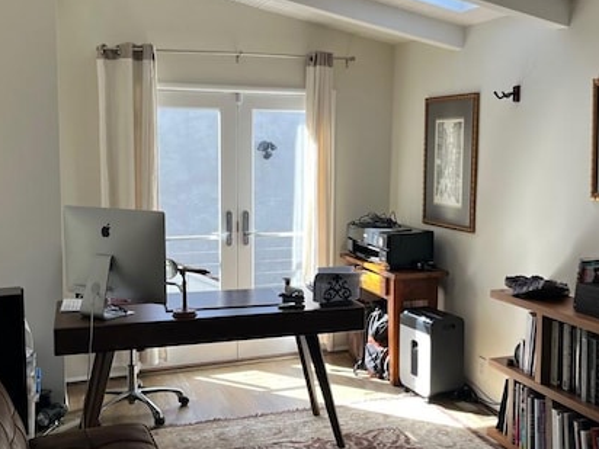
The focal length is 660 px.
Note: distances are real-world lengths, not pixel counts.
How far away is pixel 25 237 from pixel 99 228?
33.1 inches

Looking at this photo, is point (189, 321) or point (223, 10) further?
point (223, 10)

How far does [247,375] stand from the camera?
15.2ft

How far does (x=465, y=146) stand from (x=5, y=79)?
107 inches

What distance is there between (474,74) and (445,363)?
1794 mm

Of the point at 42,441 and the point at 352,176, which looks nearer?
the point at 42,441

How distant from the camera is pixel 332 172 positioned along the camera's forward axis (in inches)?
190

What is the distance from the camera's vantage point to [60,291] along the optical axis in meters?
3.80

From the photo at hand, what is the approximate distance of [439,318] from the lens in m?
4.09

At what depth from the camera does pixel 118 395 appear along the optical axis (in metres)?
4.13

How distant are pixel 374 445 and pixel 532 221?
1469 mm

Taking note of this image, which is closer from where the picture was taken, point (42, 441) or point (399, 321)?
point (42, 441)

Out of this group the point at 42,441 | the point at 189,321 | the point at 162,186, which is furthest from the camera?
the point at 162,186

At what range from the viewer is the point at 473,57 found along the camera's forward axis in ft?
13.4

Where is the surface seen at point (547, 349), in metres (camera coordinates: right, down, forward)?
(1.18, 0.59, 3.16)

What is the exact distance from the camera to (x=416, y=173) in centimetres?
479

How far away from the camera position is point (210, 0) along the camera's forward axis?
14.9 ft

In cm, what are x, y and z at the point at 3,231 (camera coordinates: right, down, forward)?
(-161, 4, 364)

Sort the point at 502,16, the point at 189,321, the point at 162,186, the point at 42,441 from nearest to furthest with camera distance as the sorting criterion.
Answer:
the point at 42,441 → the point at 189,321 → the point at 502,16 → the point at 162,186

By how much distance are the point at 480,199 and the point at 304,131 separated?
143 cm

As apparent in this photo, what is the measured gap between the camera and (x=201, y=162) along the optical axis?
4640mm

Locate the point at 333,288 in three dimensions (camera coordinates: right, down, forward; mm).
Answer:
(178, 331, 3459)

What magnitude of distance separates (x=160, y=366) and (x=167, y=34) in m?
2.29
